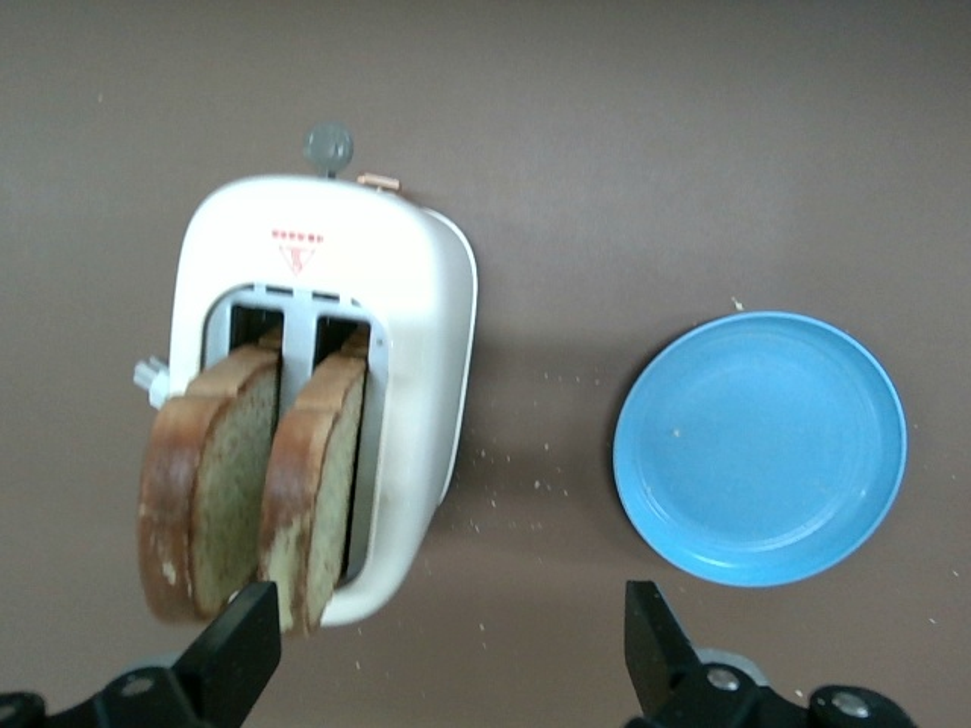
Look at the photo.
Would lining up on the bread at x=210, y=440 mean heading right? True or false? False
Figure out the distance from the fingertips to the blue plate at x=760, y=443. 331 millimeters
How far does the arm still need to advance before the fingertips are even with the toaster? 107 millimeters
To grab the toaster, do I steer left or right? Left
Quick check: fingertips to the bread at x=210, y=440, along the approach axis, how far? 56 millimeters
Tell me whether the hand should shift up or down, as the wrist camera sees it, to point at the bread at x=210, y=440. Up
